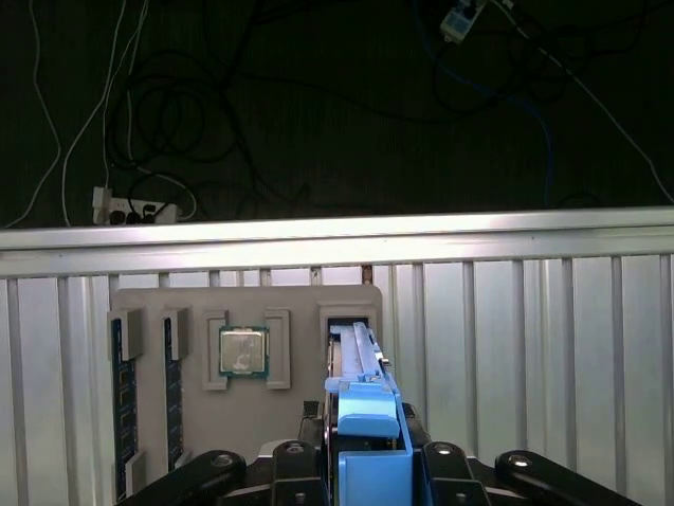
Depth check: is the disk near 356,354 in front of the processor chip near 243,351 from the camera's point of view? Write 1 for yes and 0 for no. 1
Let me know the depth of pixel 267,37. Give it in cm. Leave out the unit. 116.3
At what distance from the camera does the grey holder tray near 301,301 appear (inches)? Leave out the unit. 12.6
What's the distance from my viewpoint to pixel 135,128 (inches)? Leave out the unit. 46.0
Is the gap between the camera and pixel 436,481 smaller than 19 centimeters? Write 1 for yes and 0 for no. 1
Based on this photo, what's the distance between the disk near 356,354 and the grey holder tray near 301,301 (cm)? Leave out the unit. 13.7
